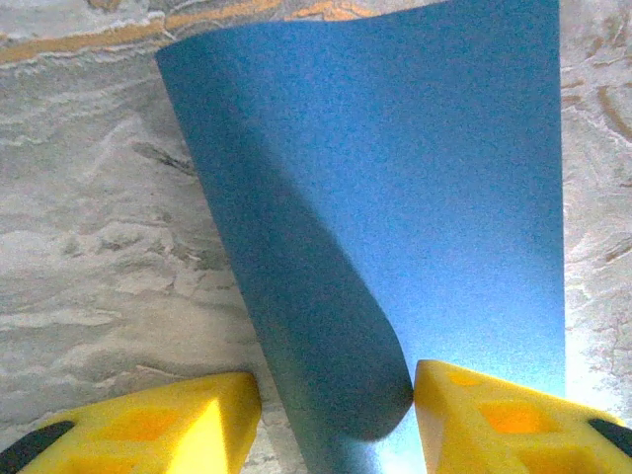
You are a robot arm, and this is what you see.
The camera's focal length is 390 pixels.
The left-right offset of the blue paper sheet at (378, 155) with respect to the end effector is 1 centimeter right.
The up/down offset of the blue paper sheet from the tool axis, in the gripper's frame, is 5 centimeters up.
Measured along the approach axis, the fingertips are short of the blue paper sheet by 1 centimeter.
